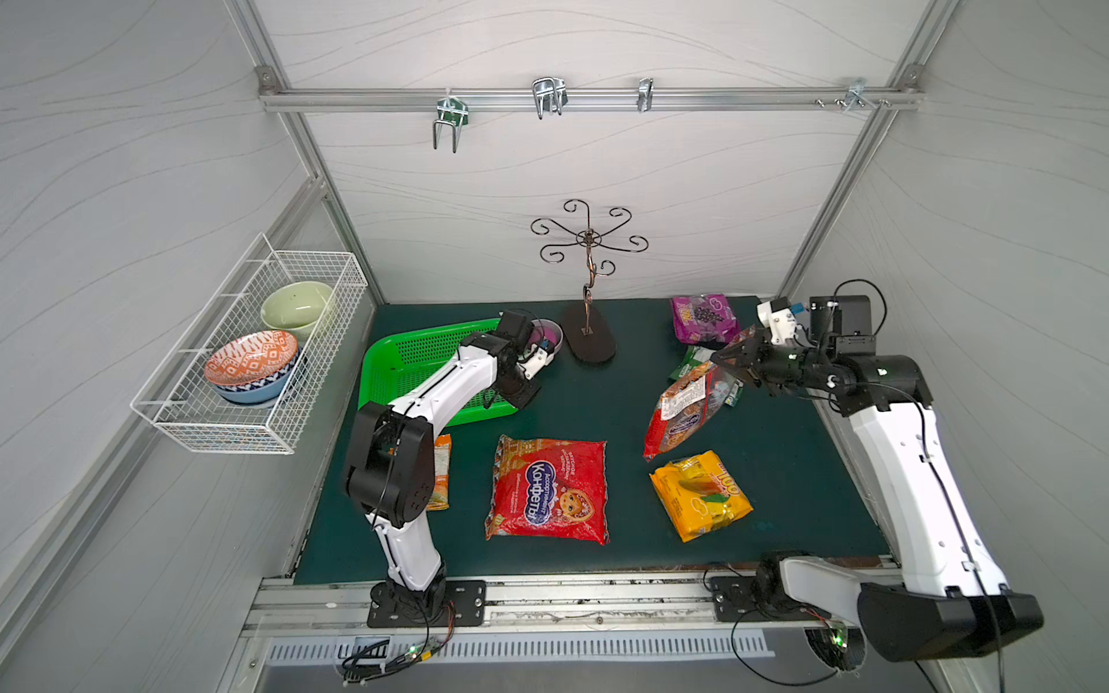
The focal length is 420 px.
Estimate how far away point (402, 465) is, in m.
0.478
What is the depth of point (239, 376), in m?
0.630
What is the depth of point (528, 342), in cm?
77.8
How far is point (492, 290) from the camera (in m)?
1.256
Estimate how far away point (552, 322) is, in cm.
111.4
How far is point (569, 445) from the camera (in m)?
0.907
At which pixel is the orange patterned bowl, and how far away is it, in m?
(244, 358), 0.643 m
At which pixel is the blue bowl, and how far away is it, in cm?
(264, 390), 58.0 cm
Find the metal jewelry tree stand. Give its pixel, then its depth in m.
(588, 331), 1.145 m
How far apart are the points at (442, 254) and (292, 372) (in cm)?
60.8
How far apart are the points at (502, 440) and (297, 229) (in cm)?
59.9
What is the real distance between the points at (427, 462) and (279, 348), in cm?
35.3
